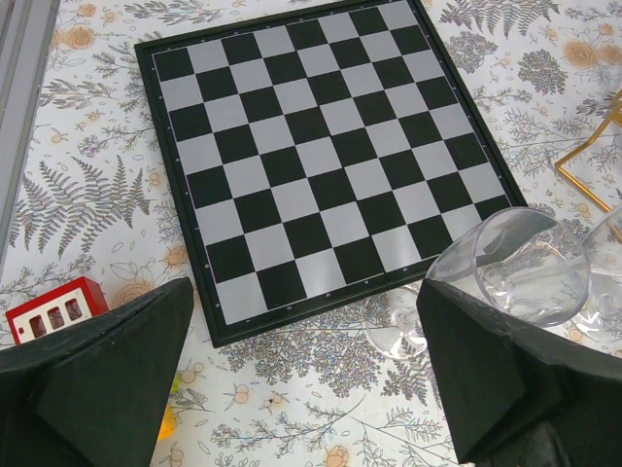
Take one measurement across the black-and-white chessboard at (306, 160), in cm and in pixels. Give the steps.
True size ≈ 31.1 cm
Edges: (174, 196), (477, 116)
Size in pixels = sqrt((477 - 174)^2 + (196 - 116)^2) = 313 px
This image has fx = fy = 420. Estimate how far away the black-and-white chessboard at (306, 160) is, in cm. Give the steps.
Distance = focal length * true size / size in pixels = 420 * 31.1 / 313 = 41.7 cm
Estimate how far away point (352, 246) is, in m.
0.374
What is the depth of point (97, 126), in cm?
41.6
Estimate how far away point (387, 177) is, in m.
0.398
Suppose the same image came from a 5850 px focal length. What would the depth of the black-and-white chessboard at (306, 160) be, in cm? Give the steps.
Distance = focal length * true size / size in pixels = 5850 * 31.1 / 313 = 581.3 cm
